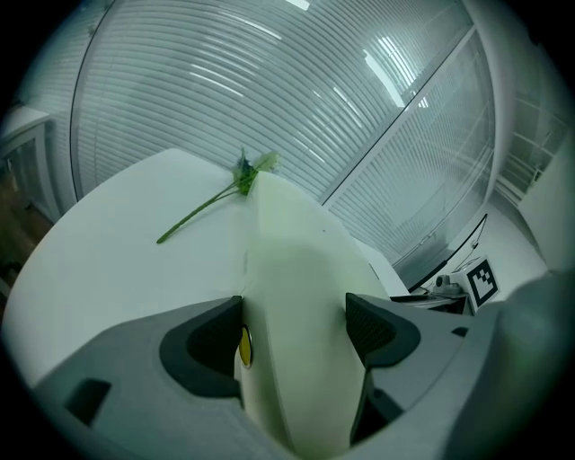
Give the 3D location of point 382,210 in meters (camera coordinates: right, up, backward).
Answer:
(0.459, 0.094, -0.598)

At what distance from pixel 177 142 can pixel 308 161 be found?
0.40 metres

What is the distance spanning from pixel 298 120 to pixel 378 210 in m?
0.54

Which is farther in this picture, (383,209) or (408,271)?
(408,271)

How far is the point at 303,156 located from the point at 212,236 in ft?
1.16

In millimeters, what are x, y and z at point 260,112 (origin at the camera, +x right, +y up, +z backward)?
(-77, 311, -290)

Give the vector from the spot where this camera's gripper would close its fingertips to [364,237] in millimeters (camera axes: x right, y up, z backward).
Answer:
(407, 8, -592)

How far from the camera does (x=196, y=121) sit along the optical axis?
26.2 centimetres

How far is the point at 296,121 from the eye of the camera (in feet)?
1.06

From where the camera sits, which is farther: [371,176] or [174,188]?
[371,176]

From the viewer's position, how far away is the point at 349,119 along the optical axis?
33.2cm

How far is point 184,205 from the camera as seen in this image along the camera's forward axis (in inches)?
7.45

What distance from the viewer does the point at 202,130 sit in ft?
0.93

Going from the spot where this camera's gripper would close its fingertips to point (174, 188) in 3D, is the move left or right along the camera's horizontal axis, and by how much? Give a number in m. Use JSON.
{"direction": "left", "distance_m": 0.215}

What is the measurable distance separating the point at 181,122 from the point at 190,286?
41.7 cm

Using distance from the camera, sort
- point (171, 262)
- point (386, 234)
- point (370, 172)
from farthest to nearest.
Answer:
point (386, 234)
point (370, 172)
point (171, 262)

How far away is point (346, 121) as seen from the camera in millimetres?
335

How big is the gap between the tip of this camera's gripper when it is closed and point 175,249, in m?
0.16

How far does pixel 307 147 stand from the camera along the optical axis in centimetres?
37.8

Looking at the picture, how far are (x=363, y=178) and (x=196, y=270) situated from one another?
0.58m

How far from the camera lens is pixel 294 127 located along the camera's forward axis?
0.33 metres

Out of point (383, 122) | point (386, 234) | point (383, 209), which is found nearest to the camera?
point (383, 122)

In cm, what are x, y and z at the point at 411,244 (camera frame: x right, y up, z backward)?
(101.6, -12.8, -90.5)

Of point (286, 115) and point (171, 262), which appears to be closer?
point (171, 262)

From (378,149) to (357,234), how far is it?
42.5cm

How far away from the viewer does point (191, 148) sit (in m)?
0.30

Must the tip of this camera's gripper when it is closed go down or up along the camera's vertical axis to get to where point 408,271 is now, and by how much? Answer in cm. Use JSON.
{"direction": "down", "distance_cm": 38.5}
